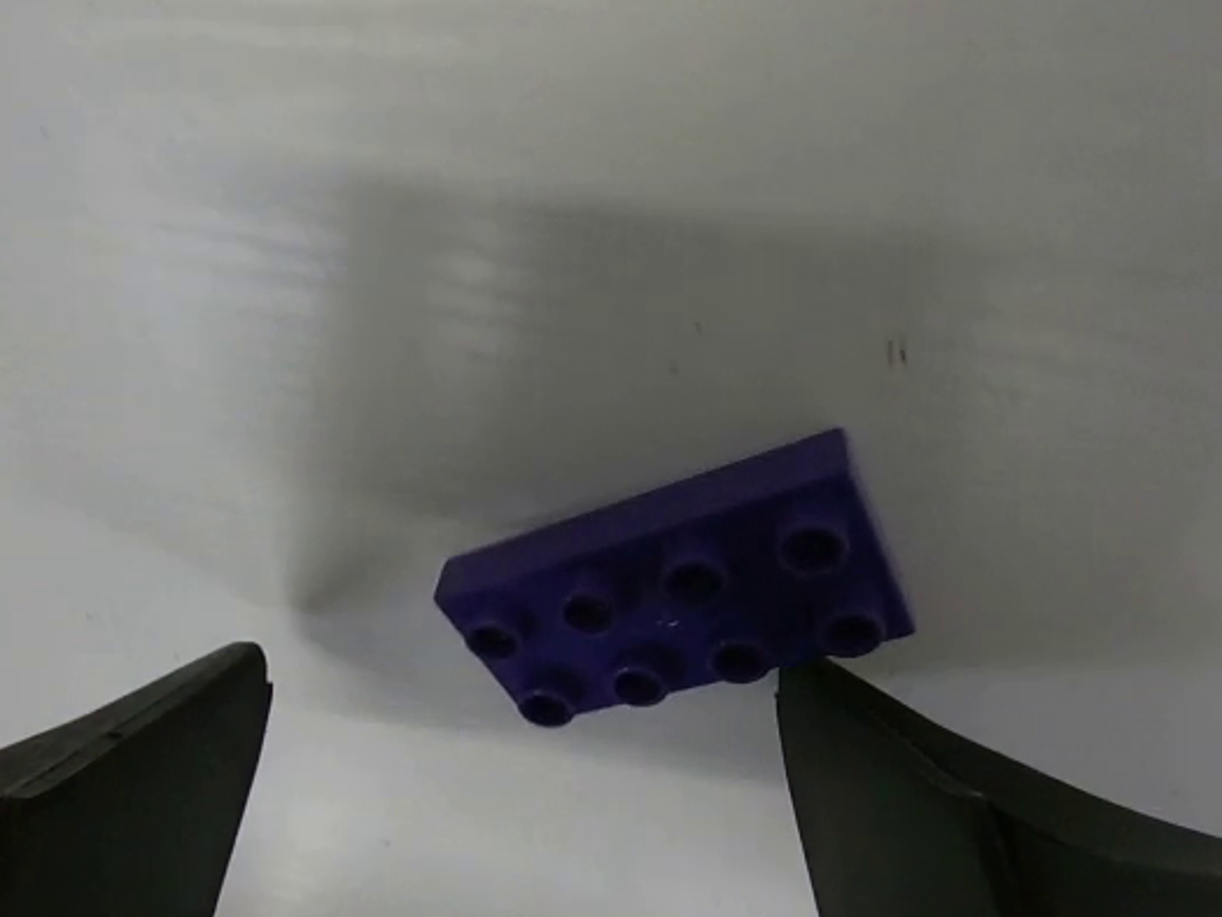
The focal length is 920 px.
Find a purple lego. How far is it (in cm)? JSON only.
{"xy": [686, 607], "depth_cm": 12.8}
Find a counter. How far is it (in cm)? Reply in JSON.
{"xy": [138, 229], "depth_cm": 11.6}
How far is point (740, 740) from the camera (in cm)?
16.4
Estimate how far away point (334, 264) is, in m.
0.115
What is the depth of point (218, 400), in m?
0.132
